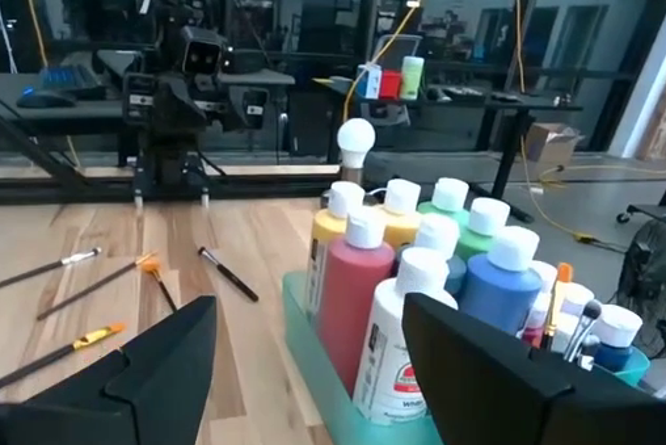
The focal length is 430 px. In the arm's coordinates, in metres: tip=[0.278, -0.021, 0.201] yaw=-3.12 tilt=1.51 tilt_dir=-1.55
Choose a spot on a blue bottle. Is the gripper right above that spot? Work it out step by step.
Blue bottle: pixel (502, 284)
Going straight down, the gripper lands: below the image
Error right in the image ≈ 0.144 m
Error up in the image ≈ 0.153 m
Image right, in the arm's axes = (cos(yaw), sin(yaw)) = (cos(-3.12), sin(-3.12)) = (-1.000, -0.022)
Image up, in the arm's axes = (-sin(yaw), cos(yaw)) = (0.022, -1.000)
Move = error right × image right + error up × image up = 0.144 × (-1.000, -0.022) + 0.153 × (0.022, -1.000) = (-0.141, -0.156) m
Target = tip + move = (0.278, -0.021) + (-0.141, -0.156) = (0.137, -0.177) m
Distance to move = √((-0.141)² + (-0.156)²) = 0.210 m
Lined up (within 0.02 m)? 0.210 ≥ 0.02, so no
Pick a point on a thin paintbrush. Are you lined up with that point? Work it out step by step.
Thin paintbrush: pixel (98, 335)
Going straight down, the gripper lands: below the image
Error right in the image ≈ -0.173 m
Error up in the image ≈ 0.239 m
Image right, in the arm's axes = (cos(yaw), sin(yaw)) = (cos(-3.12), sin(-3.12)) = (-1.000, -0.022)
Image up, in the arm's axes = (-sin(yaw), cos(yaw)) = (0.022, -1.000)
Move = error right × image right + error up × image up = -0.173 × (-1.000, -0.022) + 0.239 × (0.022, -1.000) = (0.178, -0.235) m
Target = tip + move = (0.278, -0.021) + (0.178, -0.235) = (0.456, -0.256) m
Distance to move = √(0.178² + (-0.235)²) = 0.295 m
Lined up (within 0.02 m)? 0.295 ≥ 0.02, so no
